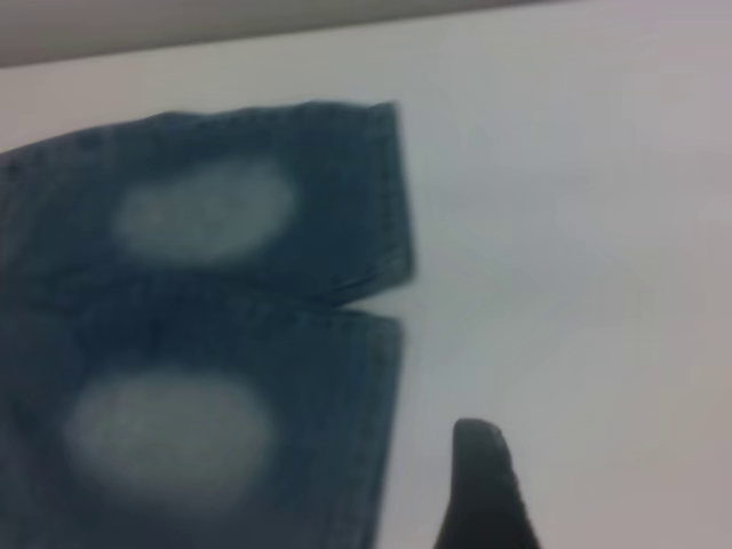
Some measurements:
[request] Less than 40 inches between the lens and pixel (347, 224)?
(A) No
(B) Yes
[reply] (B)
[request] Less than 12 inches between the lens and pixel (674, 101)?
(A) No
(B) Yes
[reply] (A)
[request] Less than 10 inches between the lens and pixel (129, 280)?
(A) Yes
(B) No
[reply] (B)
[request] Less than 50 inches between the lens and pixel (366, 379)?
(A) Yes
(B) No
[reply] (A)
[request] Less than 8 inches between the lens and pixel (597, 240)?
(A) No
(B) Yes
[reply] (A)
